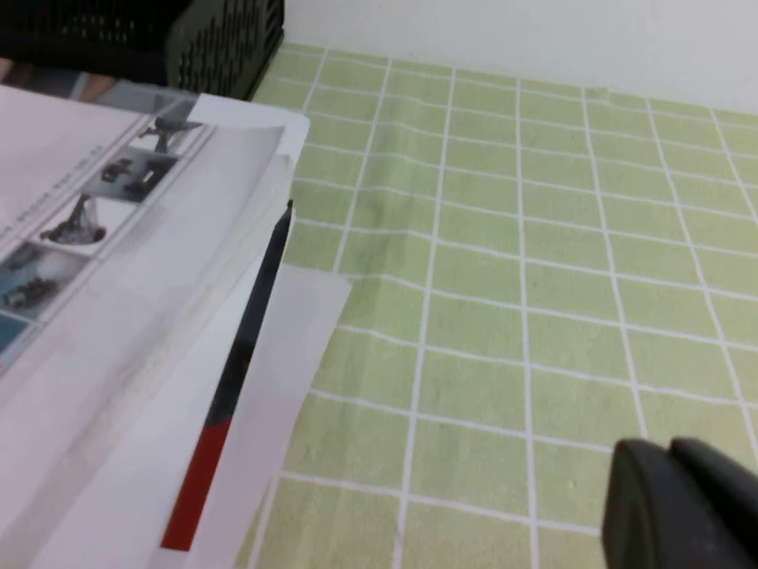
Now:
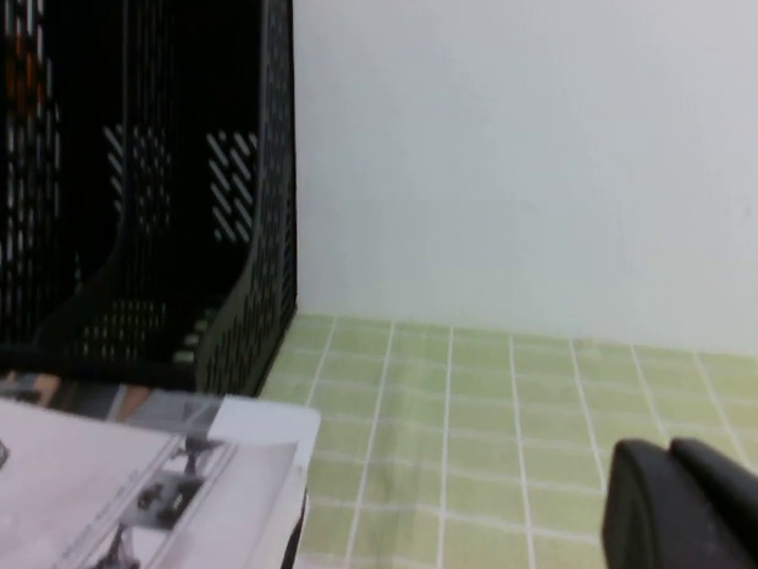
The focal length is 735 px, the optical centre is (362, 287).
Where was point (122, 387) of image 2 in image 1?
[83, 75]
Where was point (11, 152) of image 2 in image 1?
out of view
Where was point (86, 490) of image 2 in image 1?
[41, 159]
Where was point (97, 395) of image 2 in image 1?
[54, 79]
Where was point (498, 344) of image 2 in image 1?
[504, 87]
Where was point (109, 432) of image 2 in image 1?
[67, 108]
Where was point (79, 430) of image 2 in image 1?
[33, 104]
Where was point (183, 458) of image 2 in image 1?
[153, 137]
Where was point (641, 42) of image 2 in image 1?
out of view
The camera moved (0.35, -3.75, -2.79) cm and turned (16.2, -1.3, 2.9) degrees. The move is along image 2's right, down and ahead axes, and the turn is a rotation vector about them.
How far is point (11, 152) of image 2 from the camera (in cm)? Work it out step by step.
Match in image 1: out of view, so can't triangulate
Depth by eye ≈ 41.9 cm
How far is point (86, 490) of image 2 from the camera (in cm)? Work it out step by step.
Match in image 1: (41, 159)
Lens distortion: small
With the camera's turn undone = (41, 159) rotated by (-16.2, 1.3, -2.9) degrees = (62, 384)
Disparity in y = 384 - 490 = -106 px
Pixels from centre = 384 - 287 = 97 px
Depth = (focal length * move down - pixels from centre * move ahead) / disparity = (735 * (-3.75) - 97 * (-2.79)) / (-106) = (-2756.25 - (-270.63)) / (-106) = -2485.62 / (-106) = 23.4 cm
